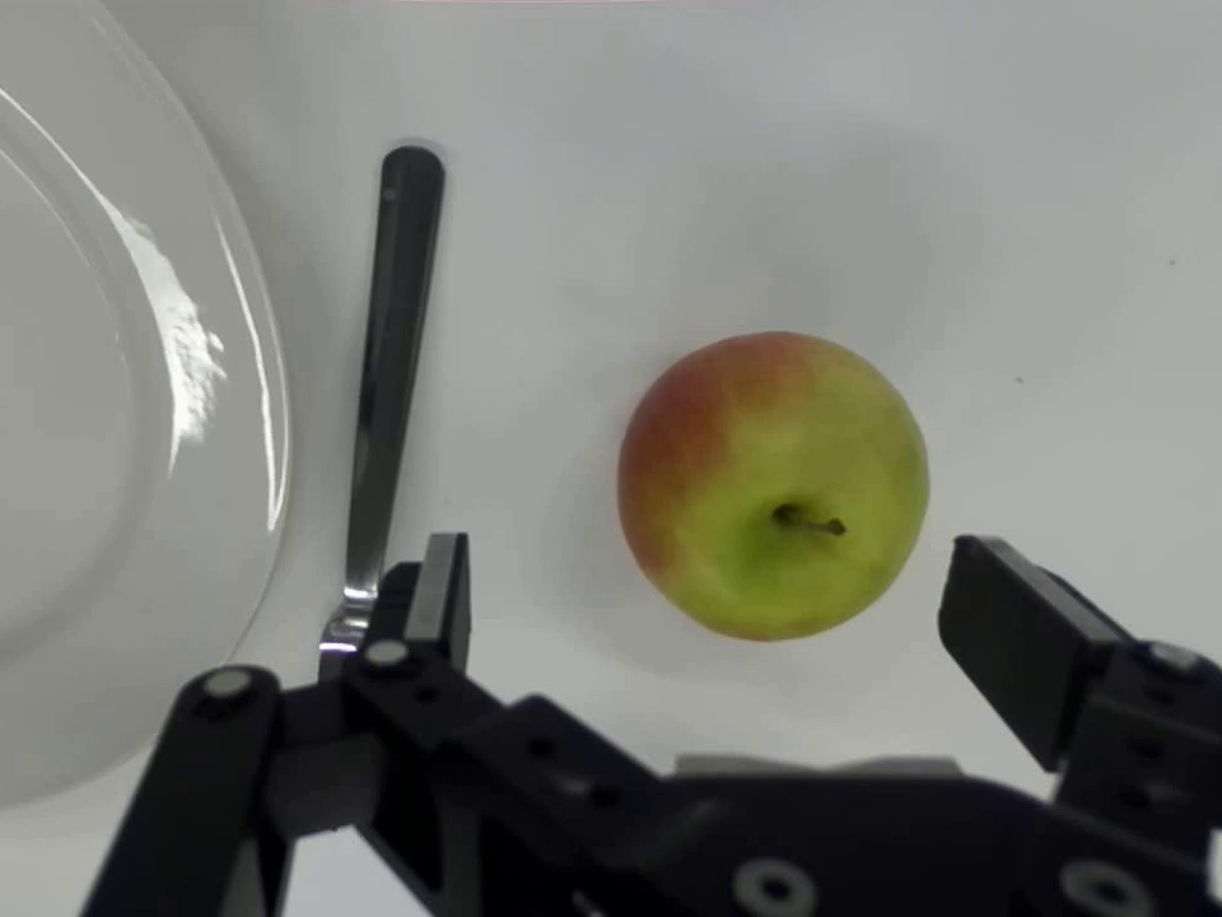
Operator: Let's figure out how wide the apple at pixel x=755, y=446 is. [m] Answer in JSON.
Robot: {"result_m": 0.065}
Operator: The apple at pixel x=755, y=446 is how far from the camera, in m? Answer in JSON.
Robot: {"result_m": 0.174}
